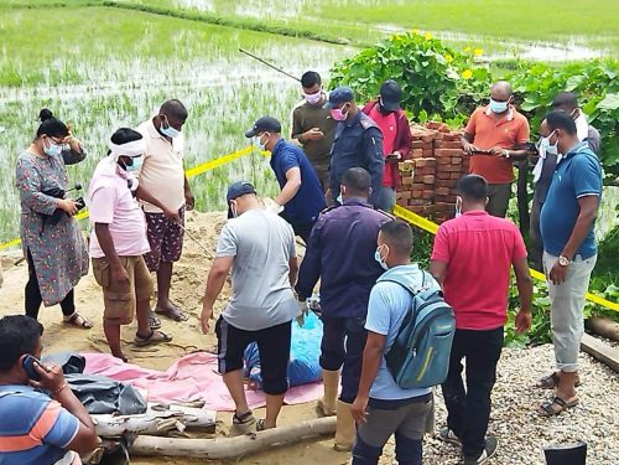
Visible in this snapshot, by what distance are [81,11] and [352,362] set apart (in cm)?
2074

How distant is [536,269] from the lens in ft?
26.4

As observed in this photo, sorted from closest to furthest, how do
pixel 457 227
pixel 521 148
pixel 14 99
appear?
pixel 457 227, pixel 521 148, pixel 14 99

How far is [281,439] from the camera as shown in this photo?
525 centimetres

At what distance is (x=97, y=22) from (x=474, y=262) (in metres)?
19.0

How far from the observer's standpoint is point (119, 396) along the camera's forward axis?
500cm

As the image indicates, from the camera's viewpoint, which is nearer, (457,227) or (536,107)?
(457,227)

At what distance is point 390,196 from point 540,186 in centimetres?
133

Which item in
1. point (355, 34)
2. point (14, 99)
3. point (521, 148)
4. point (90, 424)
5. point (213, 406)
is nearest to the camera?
point (90, 424)

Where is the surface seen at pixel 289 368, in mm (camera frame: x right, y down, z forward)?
(-140, 938, 6082)

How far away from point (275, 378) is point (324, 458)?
550 millimetres

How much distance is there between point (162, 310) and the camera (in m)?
7.31

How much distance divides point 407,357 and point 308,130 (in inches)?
172

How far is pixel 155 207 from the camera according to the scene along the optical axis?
6.70m

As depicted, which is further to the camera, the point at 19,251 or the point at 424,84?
the point at 424,84

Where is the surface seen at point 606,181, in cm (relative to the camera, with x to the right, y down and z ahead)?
(278, -48, 822)

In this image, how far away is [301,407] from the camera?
5924 millimetres

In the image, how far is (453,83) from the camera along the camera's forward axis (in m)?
10.0

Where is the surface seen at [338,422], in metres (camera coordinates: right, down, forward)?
(0.17, 1.12, 5.24)

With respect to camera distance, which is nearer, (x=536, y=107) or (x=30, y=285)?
(x=30, y=285)

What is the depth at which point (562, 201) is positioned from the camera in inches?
207

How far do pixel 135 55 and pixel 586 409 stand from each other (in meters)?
14.4

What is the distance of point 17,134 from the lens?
11988 mm
